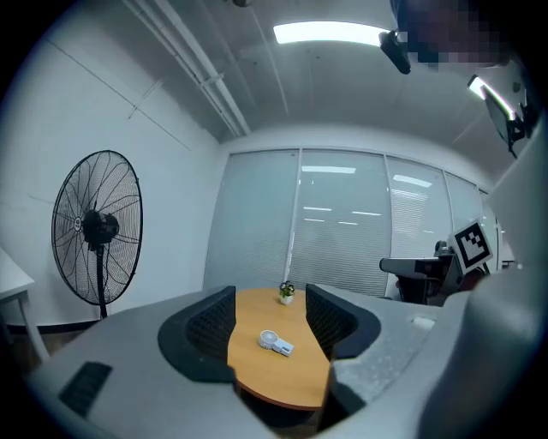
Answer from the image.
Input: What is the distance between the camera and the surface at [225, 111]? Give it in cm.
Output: About 148.0 cm.
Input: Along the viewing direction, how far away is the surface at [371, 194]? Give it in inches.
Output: About 49.5 in.
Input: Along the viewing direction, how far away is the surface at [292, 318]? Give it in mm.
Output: About 626 mm.
